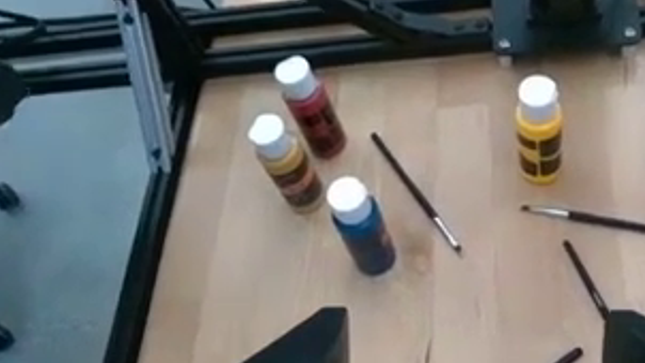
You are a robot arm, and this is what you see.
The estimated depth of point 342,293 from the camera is 54.2 cm.
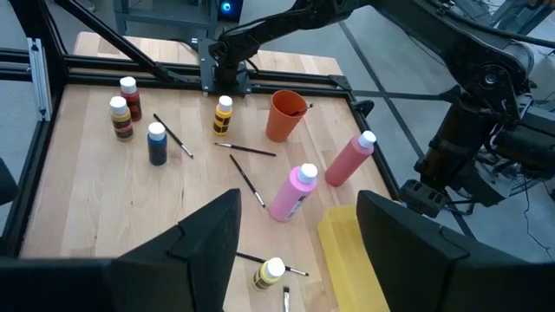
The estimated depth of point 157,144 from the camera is 50.9 cm.
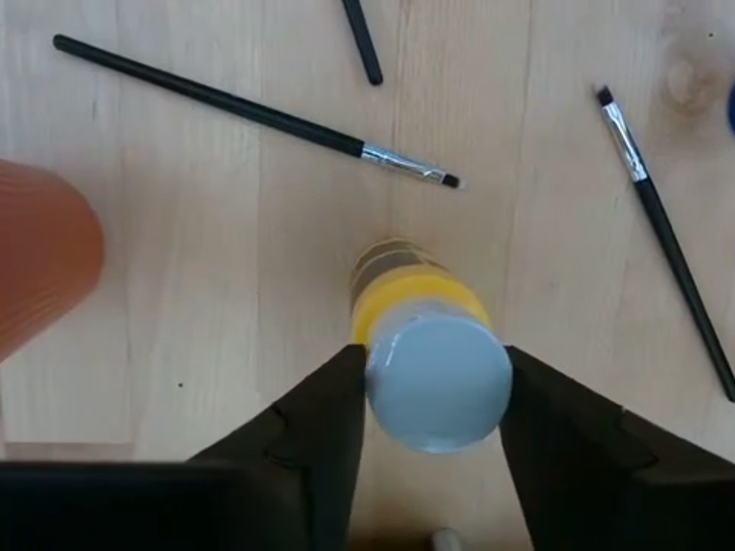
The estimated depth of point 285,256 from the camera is 18.3 cm.
